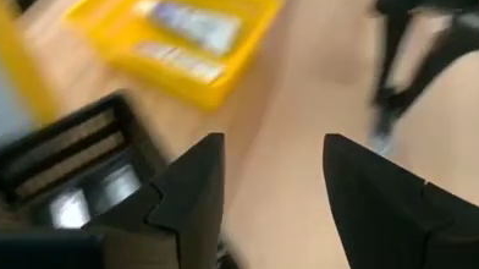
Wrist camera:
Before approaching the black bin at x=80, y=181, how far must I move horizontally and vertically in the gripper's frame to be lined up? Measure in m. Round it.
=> It's 0.13 m to the left and 0.11 m down.
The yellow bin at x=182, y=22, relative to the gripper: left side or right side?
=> I'm going with left.
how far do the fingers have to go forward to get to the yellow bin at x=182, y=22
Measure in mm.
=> Approximately 275 mm.
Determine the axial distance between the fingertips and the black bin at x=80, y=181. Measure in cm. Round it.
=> 15 cm in the pointing direction.
